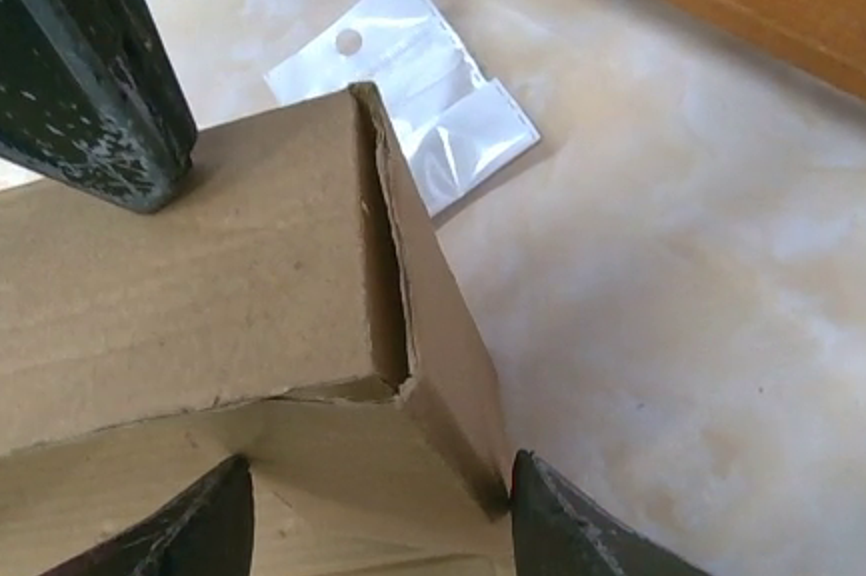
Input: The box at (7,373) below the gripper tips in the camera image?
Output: no
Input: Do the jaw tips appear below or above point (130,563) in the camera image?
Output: above
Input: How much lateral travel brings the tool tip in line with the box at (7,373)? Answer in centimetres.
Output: 5.6 cm to the left
